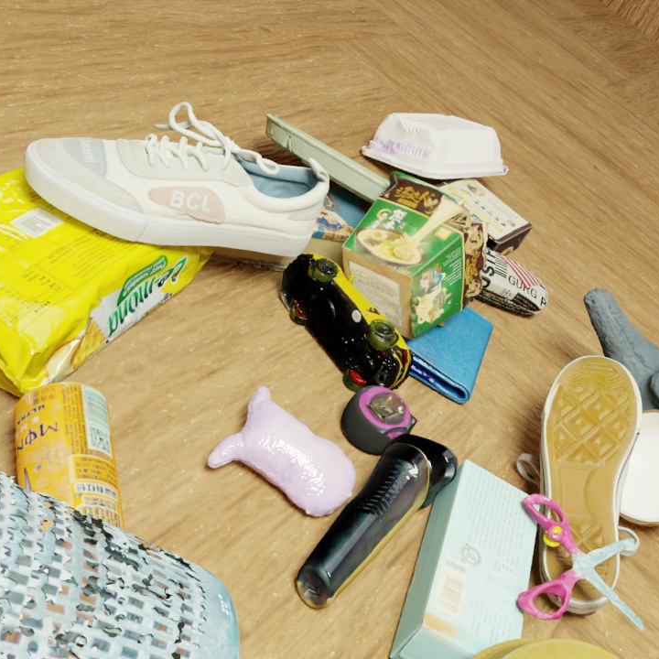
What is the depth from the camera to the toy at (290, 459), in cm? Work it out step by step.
Edges: (245, 417), (352, 495)
True size parallel to the image plane ≈ 10.0 cm
Size in the image = √((352 − 245)² + (495 − 417)²) = 132 px
Focal length ≈ 840 px
Distance from the camera = focal length × true size ÷ size in the image = 840 × 10.0 ÷ 132 = 63.6 cm
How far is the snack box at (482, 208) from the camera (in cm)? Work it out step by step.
Edges: (440, 184), (518, 246)
True size parallel to the image plane ≈ 12.6 cm
Size in the image = √((518 − 440)² + (246 − 184)²) = 100 px
Distance from the camera = focal length × true size ÷ size in the image = 840 × 12.6 ÷ 100 = 105.8 cm
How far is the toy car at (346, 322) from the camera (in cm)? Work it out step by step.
Edges: (290, 262), (397, 387)
True size parallel to the image plane ≈ 15.0 cm
Size in the image = √((397 − 290)² + (387 − 262)²) = 165 px
Distance from the camera = focal length × true size ÷ size in the image = 840 × 15.0 ÷ 165 = 76.4 cm
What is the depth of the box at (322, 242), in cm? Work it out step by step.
Edges: (222, 261), (350, 192)
True size parallel to the image plane ≈ 14.4 cm
Size in the image = √((350 − 222)² + (261 − 192)²) = 145 px
Distance from the camera = focal length × true size ÷ size in the image = 840 × 14.4 ÷ 145 = 83.4 cm
